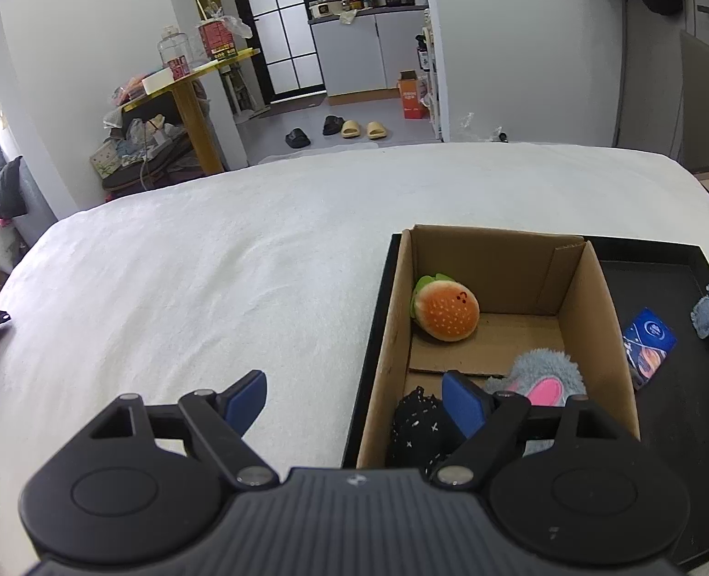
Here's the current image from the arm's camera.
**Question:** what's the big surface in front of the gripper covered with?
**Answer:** It's covered with a white sheet.

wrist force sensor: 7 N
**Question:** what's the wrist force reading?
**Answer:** 7 N

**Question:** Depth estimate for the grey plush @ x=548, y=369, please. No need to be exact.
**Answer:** ~164 millimeters

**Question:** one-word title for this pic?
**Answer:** Toybox

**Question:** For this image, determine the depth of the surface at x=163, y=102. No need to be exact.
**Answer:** ~1249 millimeters

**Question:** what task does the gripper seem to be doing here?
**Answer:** sorting soft toys with a box

